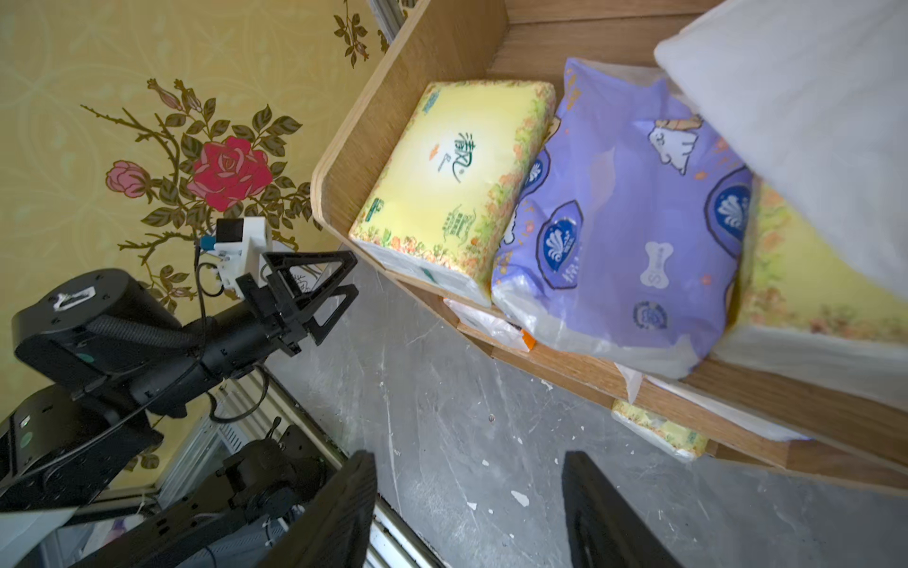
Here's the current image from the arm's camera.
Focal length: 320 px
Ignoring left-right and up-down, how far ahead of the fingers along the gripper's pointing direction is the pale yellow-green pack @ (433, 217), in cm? 10.9
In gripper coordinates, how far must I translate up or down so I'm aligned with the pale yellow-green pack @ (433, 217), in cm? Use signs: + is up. 4.1
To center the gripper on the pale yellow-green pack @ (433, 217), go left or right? left
